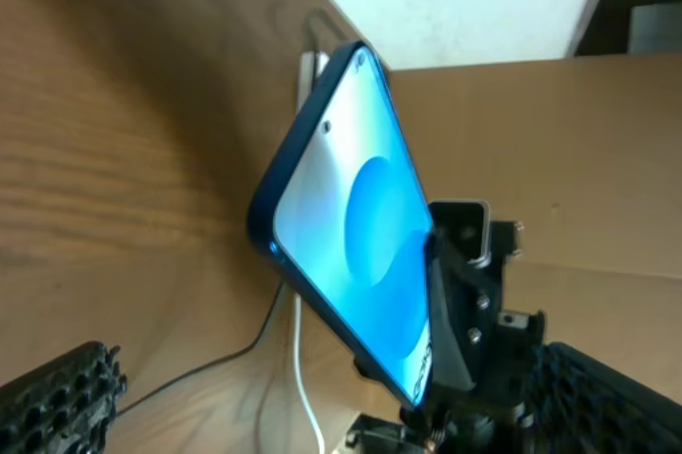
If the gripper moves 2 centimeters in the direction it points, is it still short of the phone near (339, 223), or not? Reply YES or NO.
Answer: YES
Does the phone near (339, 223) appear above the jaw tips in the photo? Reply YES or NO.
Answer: YES
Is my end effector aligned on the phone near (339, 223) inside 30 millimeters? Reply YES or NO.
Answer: YES
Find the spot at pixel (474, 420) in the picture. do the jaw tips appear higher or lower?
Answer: higher
